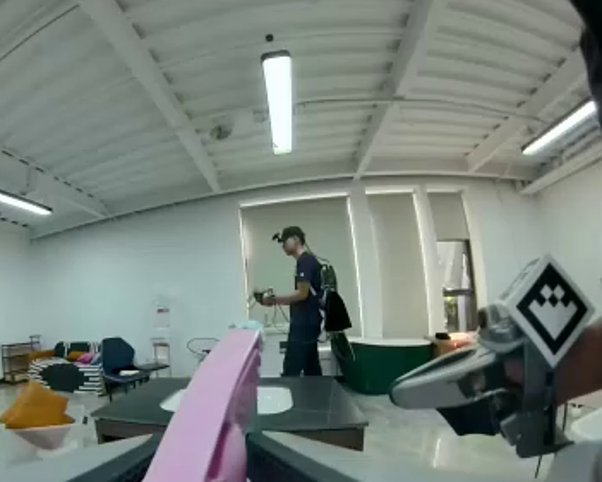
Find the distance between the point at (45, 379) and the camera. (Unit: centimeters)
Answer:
223cm
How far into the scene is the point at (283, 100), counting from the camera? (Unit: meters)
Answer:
2.10m
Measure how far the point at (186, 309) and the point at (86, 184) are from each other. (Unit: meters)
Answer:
2.36m
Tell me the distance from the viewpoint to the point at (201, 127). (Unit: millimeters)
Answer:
2676mm
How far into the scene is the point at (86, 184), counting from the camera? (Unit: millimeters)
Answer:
2885mm
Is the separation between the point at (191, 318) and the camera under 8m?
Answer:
yes
